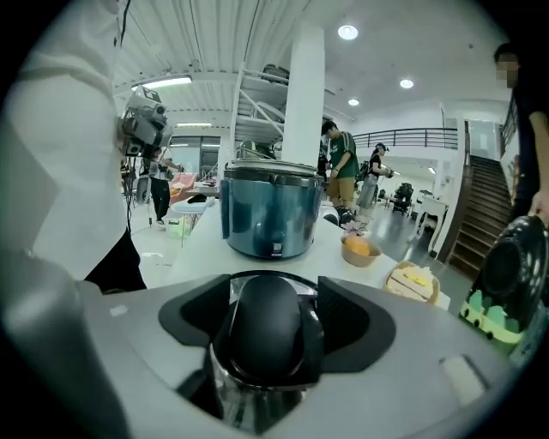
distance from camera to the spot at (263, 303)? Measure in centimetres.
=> Its depth is about 8 cm.
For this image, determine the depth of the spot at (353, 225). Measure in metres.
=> Roughly 0.37 m.
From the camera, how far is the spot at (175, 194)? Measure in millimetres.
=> The depth is 2424 mm.
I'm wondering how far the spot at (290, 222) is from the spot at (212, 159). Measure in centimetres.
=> About 633 cm apart.
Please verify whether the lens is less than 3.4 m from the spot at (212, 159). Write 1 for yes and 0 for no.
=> 0
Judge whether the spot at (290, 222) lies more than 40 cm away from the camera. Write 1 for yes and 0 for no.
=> 0
